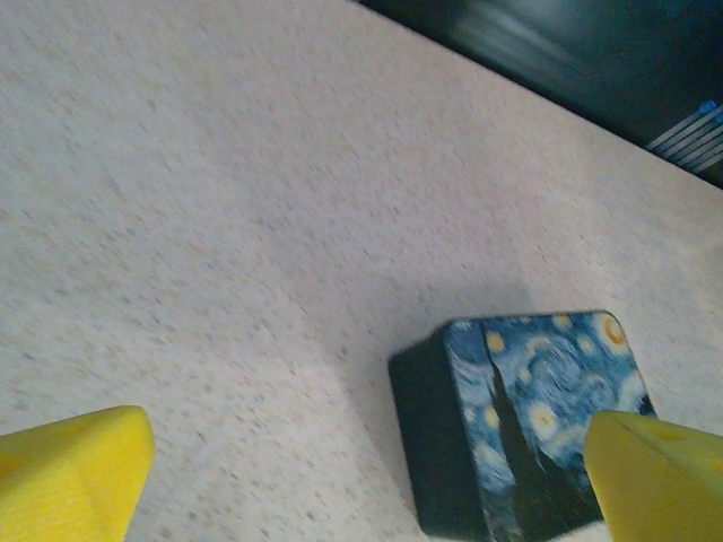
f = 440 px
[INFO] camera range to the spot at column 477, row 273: 403 mm.
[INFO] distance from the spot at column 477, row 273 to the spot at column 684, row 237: 403 mm.
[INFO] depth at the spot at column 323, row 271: 335 mm.
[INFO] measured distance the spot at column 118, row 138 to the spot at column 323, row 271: 174 mm.
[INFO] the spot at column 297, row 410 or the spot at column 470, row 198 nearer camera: The spot at column 297, row 410.
